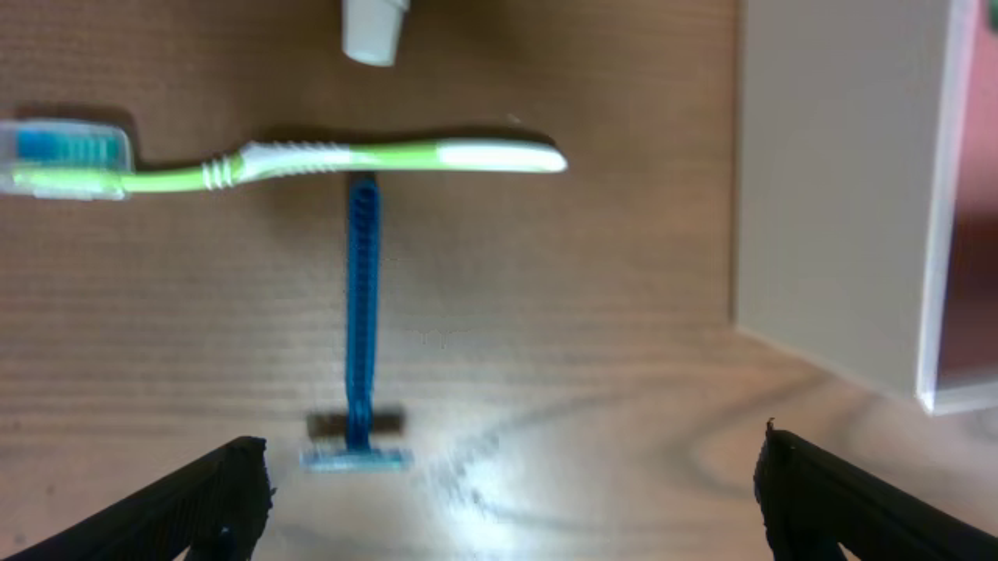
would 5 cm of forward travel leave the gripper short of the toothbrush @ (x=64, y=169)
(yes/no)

Yes.

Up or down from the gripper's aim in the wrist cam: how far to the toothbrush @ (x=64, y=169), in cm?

Up: 3.4 cm.

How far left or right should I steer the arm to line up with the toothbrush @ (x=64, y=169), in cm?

Left: 14.2 cm.

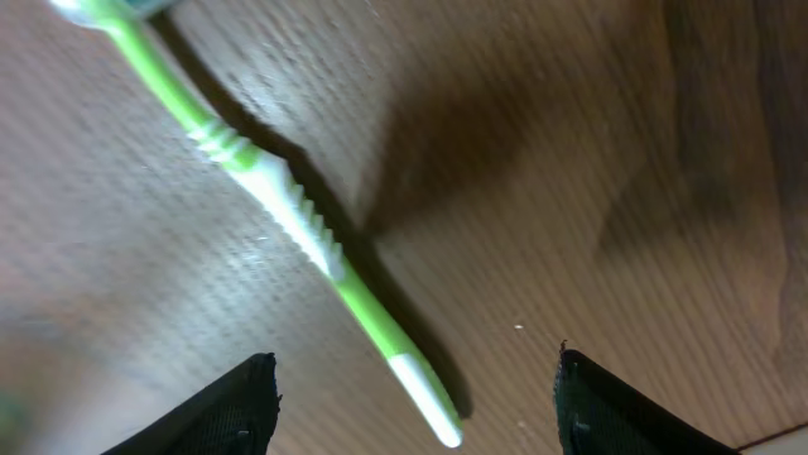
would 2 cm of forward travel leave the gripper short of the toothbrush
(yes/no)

Yes.

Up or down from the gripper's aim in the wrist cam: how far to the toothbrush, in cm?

Up: 4.0 cm.

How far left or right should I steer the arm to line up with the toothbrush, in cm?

Left: 3.9 cm.

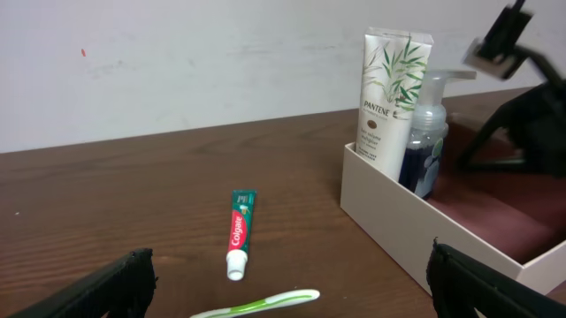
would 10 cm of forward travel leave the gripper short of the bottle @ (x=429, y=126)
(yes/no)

Yes.

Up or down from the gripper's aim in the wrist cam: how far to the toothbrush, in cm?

Down: 15.4 cm.

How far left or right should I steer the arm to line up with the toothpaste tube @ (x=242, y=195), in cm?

Left: 5.7 cm.

